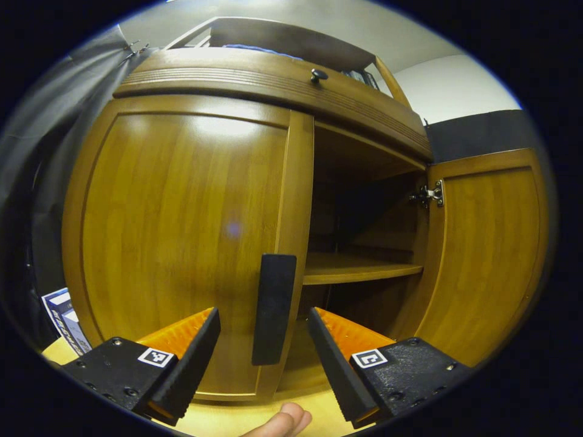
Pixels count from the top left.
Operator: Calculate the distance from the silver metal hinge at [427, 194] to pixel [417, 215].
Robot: Around 5.3 centimeters, point to point.
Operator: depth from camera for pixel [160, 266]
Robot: 15.0 centimeters or so.
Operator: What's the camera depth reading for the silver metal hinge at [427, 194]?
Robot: About 30.3 centimeters.
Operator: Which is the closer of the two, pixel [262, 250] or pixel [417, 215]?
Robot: Pixel [262, 250] is closer to the camera.
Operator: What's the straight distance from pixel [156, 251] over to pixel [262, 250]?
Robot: The distance is about 10.5 centimeters.
